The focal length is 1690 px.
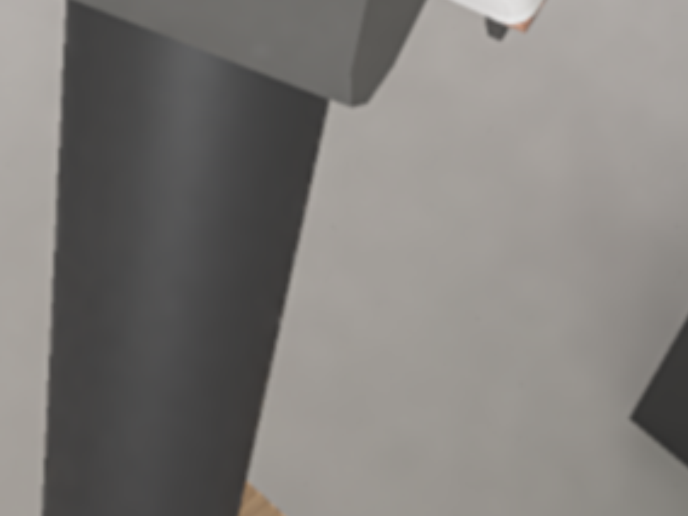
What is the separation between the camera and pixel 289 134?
0.38 m

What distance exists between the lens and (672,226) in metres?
1.88

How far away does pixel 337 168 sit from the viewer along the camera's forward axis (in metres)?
1.88

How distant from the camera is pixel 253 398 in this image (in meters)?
0.47

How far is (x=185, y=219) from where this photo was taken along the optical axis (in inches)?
15.32

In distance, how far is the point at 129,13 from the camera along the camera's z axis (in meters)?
0.34

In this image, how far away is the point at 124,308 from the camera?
41.7 centimetres

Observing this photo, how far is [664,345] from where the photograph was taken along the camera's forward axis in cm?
180.8
